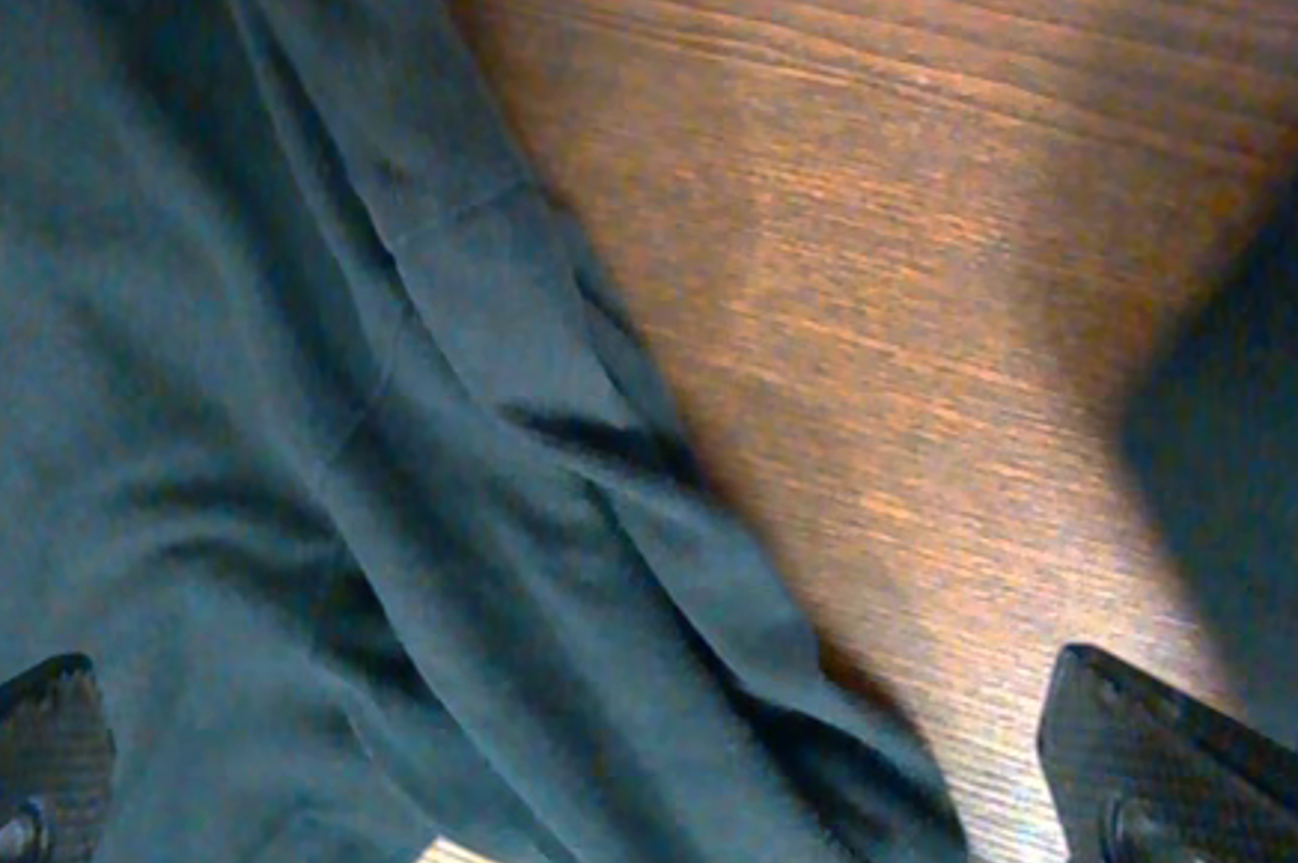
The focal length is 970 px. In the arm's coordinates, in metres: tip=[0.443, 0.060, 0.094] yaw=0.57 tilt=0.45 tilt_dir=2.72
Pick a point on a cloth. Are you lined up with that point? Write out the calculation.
Cloth: at (147, 376)
Where the gripper would land: (692, 516)
Gap right in the image ≈ -0.108 m
Gap up in the image ≈ 0.022 m
Image right, in the arm's axes = (cos(yaw), sin(yaw)) = (cos(0.57), sin(0.57)) = (0.842, 0.540)
Image up, in the arm's axes = (-sin(yaw), cos(yaw)) = (-0.540, 0.842)
Move = gap right · image right + gap up · image up = -0.108 · (0.842, 0.540) + 0.022 · (-0.540, 0.842) = (-0.103, -0.040) m
New position = tip + move = (0.443, 0.060) + (-0.103, -0.040) = (0.340, 0.020) m
Length of the move = √((-0.103)² + (-0.040)²) = 0.110 m
Lined up (within 0.02 m)? 0.110 ≥ 0.02, so no
